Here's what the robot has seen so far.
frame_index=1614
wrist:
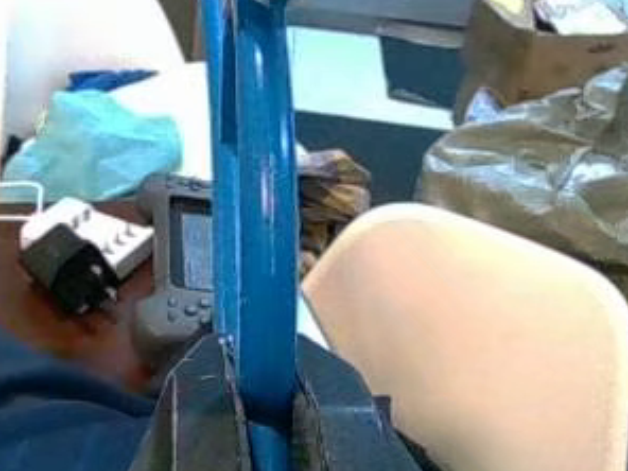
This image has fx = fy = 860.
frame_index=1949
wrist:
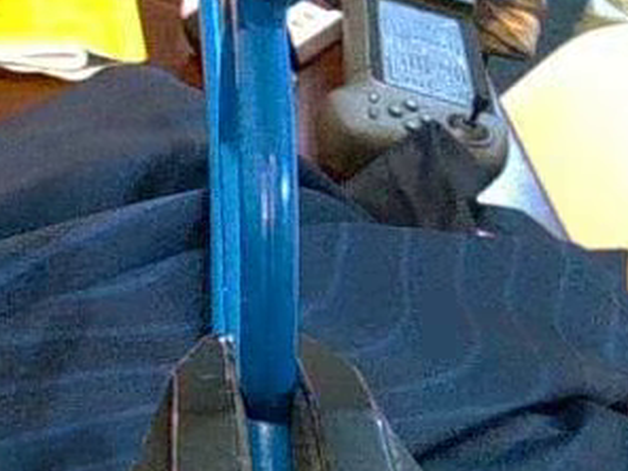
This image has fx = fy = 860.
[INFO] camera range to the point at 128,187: 22 centimeters
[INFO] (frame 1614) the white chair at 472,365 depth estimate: 67 centimeters
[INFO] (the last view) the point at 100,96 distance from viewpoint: 27 centimeters
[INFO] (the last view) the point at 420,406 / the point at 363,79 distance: 26 centimeters
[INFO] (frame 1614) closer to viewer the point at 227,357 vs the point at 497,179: The point at 227,357
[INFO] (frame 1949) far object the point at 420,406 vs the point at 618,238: The point at 618,238
